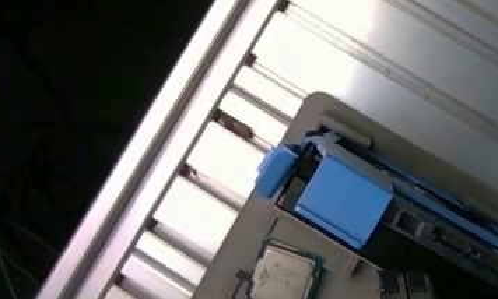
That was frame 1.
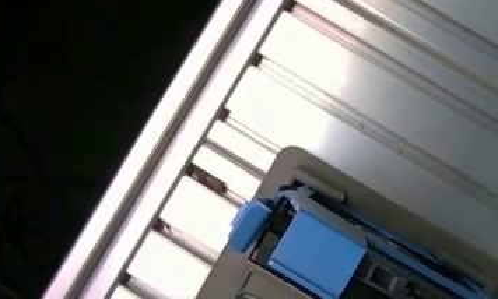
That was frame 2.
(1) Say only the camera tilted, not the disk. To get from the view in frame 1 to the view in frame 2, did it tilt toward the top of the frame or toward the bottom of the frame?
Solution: toward the top of the frame
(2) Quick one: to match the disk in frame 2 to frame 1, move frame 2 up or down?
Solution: up
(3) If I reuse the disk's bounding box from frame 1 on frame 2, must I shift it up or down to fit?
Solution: down
